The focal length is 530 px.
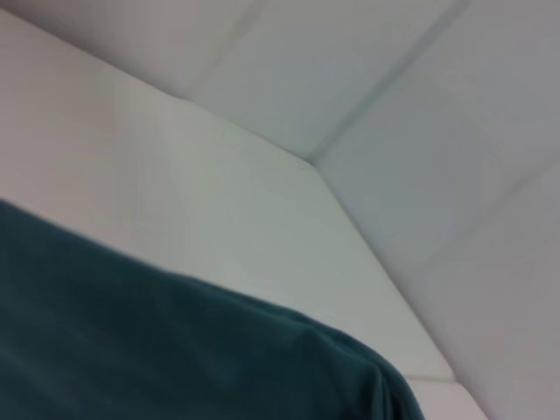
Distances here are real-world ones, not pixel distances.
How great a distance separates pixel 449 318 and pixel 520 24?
0.523 m

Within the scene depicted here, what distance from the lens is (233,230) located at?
28.28 inches

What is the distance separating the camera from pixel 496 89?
0.933 meters

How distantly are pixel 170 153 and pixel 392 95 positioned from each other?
21.06 inches

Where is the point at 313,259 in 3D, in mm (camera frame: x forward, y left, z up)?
(830, -62, -72)

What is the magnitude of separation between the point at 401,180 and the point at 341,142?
7.28 inches

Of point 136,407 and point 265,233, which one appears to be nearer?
point 136,407

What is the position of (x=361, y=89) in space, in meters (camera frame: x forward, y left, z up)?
(1.092, -0.179, 0.253)

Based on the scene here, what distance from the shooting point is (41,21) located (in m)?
0.758

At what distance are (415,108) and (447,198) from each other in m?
0.200

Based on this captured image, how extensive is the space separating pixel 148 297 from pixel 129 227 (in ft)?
0.307

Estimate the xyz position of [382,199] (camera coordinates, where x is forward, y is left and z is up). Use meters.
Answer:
(1.058, -0.215, 0.027)

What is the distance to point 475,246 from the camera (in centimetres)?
90.4

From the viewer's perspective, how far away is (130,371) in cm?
42.6

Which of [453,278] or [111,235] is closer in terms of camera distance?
[111,235]

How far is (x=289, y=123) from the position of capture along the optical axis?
42.83 inches

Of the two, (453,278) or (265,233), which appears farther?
(453,278)

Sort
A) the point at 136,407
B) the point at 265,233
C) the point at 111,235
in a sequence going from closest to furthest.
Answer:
the point at 136,407 < the point at 111,235 < the point at 265,233

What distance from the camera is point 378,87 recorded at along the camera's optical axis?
1.099 metres

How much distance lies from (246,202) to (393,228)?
0.352 m

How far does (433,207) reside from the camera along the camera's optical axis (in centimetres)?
97.4

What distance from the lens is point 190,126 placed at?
876 millimetres

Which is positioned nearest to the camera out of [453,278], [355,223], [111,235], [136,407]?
[136,407]
